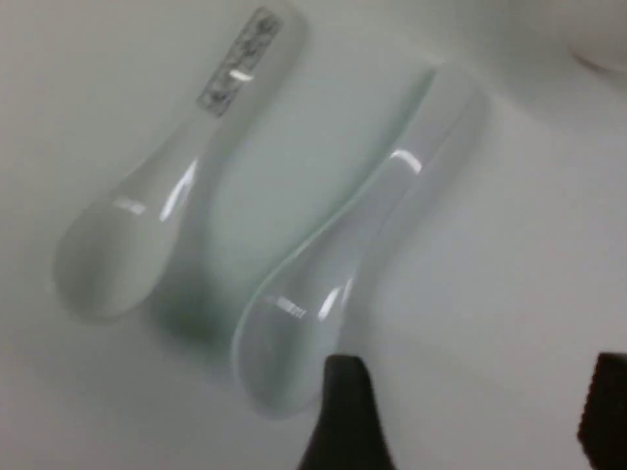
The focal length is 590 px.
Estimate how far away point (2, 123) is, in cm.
22.6
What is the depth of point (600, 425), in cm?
10.6
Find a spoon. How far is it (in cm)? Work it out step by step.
Location: (118, 243)
Opposite edges: (67, 309), (298, 41)
Size in the image = sqrt((298 - 67)^2 + (309 - 41)^2) = 354 px
Real size: about 14.0 cm
Depth = focal length * real size / size in the image = 590 * 14.0 / 354 = 23.3 cm
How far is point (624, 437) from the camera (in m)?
0.099
